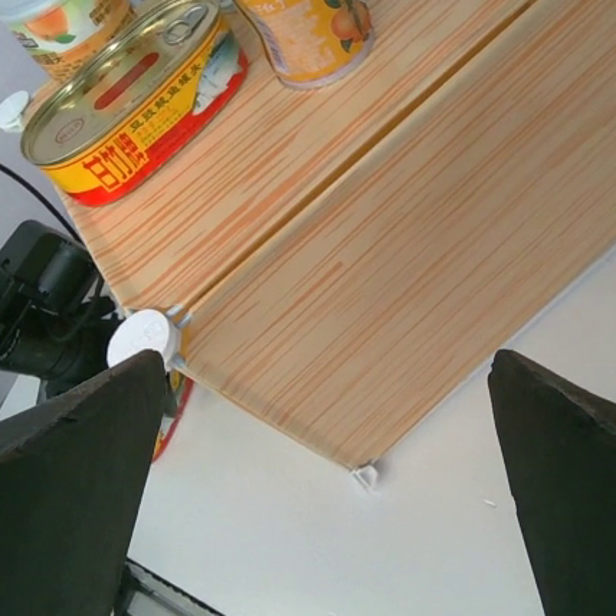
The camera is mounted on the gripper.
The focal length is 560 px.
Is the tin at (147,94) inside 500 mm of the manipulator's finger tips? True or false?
True
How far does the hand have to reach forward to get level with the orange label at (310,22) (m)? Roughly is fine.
Along where the gripper points, the separation between its tips and the orange label at (310,22) is 0.21 m.
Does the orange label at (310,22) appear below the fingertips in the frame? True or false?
False.
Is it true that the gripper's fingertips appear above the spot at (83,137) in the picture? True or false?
False.
